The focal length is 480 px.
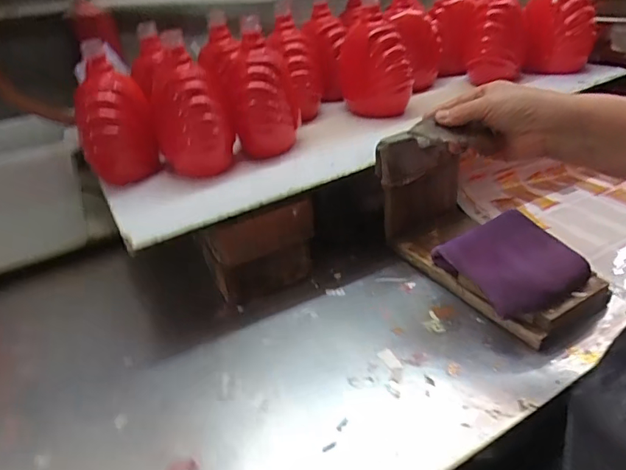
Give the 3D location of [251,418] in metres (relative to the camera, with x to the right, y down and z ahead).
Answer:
(-0.057, 0.169, 0.444)

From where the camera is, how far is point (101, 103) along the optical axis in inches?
23.10

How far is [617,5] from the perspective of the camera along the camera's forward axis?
3.084 feet

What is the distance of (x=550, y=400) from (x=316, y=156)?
1.326 ft

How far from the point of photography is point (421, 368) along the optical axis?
0.474 metres

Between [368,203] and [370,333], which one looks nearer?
[370,333]

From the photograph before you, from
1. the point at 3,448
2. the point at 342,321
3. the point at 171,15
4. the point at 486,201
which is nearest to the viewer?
the point at 3,448

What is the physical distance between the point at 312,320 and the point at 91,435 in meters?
0.248

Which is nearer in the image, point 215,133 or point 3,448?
point 3,448

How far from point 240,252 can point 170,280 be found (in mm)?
148

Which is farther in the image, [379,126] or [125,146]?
[379,126]

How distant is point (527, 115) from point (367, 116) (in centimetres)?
34.0

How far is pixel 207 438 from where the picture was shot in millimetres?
430

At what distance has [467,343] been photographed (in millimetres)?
497

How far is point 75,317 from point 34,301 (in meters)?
0.078

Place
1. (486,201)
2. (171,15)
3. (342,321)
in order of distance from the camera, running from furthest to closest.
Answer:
(171,15), (486,201), (342,321)

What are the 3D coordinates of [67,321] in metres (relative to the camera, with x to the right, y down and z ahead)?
(-0.296, 0.104, 0.584)

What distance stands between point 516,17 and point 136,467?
80.9 cm

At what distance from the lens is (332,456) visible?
403 mm

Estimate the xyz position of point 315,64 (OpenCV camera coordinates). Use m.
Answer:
(0.005, -0.288, 0.817)

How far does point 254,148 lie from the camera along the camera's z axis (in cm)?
67.6

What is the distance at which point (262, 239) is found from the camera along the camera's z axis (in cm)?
56.3

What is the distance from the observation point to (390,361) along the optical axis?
0.490 meters
